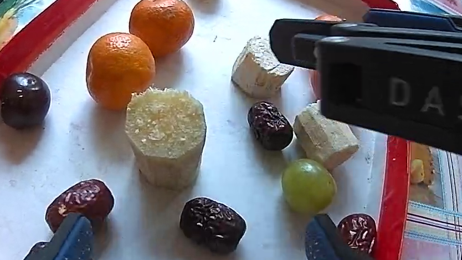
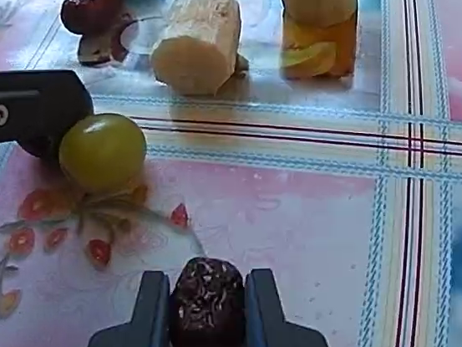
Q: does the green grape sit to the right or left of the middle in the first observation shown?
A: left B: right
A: B
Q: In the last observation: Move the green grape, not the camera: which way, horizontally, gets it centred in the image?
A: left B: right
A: B
